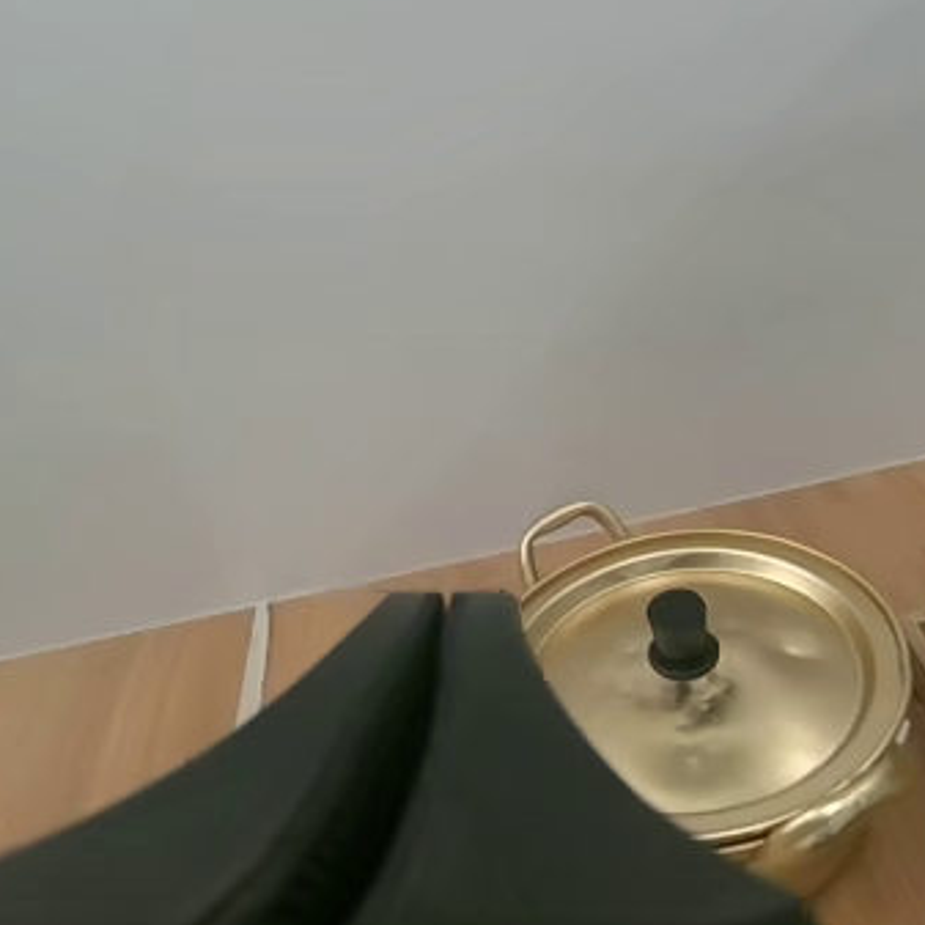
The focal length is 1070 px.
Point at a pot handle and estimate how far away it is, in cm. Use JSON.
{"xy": [572, 511], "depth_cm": 49.3}
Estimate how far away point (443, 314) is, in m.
0.553
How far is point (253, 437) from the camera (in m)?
0.572
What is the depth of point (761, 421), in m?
0.608
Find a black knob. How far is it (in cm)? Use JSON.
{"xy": [682, 649], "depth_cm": 40.2}
